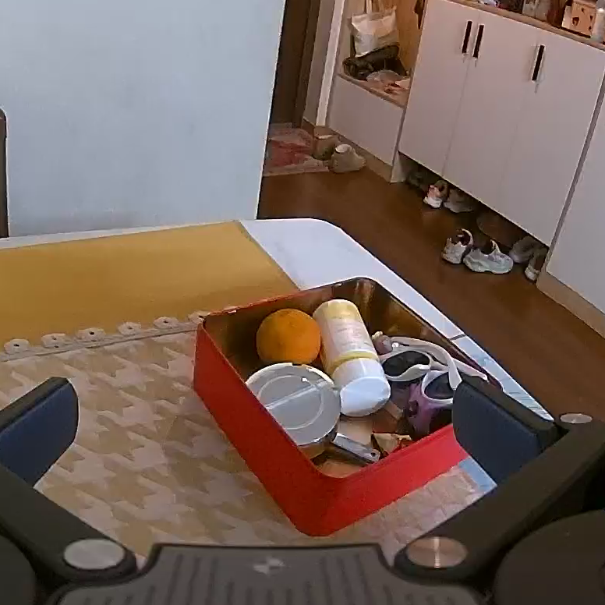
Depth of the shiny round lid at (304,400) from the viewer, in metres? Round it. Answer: About 0.41 metres.
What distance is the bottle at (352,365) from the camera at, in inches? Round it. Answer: About 17 inches.
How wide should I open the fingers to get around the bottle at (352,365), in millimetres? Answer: About 43 millimetres.
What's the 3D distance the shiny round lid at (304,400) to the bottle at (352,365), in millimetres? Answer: About 53 millimetres.
